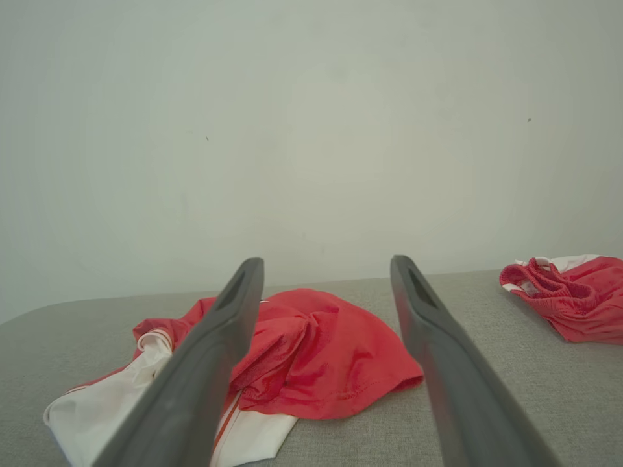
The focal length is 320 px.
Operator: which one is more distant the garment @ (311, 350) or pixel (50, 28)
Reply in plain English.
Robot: That would be pixel (50, 28).
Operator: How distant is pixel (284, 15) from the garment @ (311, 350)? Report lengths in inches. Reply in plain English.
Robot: Approximately 22.3in.
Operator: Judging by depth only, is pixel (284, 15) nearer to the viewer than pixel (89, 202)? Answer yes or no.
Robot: yes
